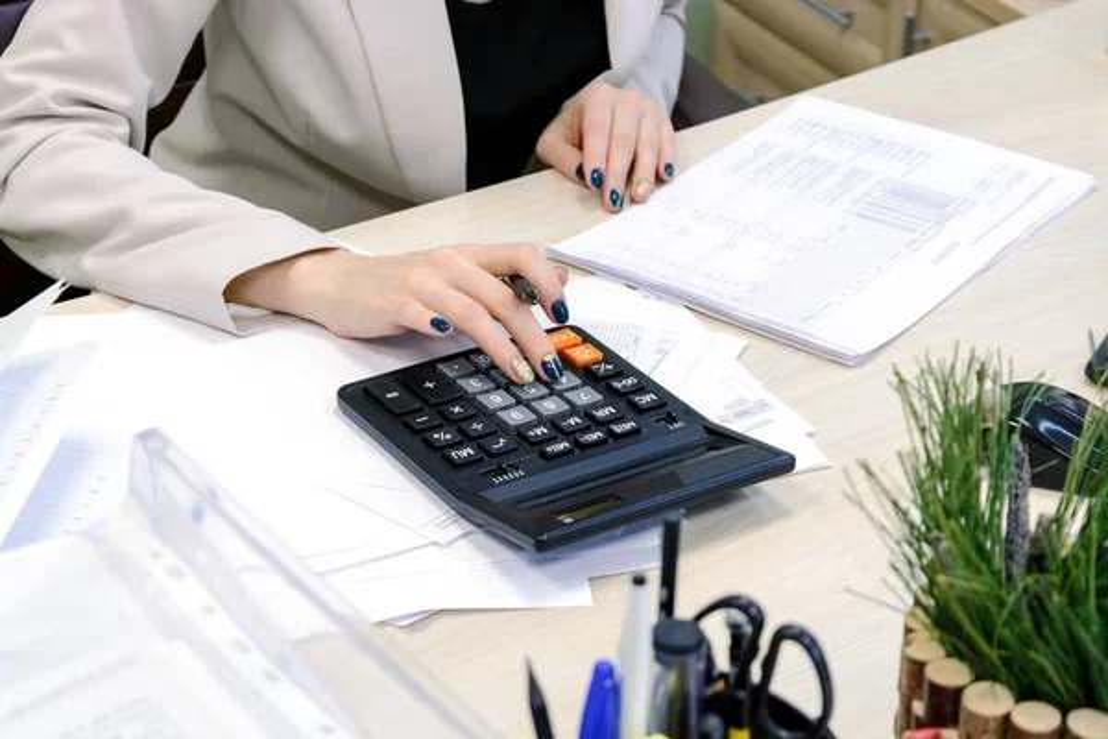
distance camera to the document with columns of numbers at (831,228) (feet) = 5
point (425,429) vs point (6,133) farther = point (6,133)
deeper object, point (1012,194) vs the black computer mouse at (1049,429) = point (1012,194)
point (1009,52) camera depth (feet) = 6
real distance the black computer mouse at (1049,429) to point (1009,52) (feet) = 2
